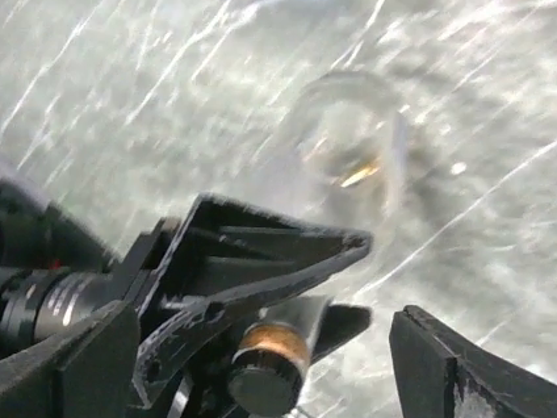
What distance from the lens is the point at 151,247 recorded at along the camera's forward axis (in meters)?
0.24

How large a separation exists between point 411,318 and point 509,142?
0.30 m

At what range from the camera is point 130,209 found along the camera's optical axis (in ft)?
1.83

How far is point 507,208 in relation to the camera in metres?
0.38

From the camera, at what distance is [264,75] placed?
1.617ft

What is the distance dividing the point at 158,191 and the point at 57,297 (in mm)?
306

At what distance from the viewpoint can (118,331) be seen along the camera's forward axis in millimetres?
135

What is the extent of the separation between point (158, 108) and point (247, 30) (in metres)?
0.12

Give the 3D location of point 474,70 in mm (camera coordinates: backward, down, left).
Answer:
(-403, -96, -138)

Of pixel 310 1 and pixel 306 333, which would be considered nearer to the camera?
pixel 306 333

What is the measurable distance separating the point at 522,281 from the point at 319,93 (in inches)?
8.30

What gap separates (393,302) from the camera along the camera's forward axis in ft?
1.37

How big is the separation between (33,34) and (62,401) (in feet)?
2.13

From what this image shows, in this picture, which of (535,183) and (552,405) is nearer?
(552,405)

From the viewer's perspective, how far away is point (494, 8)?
40.0 centimetres

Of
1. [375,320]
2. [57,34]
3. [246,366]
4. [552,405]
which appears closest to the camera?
[552,405]

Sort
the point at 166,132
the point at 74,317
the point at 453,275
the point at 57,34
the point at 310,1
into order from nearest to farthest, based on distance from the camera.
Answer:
the point at 74,317 → the point at 453,275 → the point at 310,1 → the point at 166,132 → the point at 57,34

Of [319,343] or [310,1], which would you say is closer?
[319,343]

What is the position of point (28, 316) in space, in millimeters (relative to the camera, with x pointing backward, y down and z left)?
(-238, 45, 106)

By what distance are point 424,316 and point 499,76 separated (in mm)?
312

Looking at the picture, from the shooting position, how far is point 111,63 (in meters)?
0.59

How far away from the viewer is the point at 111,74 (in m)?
0.59

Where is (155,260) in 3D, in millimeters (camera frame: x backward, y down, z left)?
(-245, 23, 53)
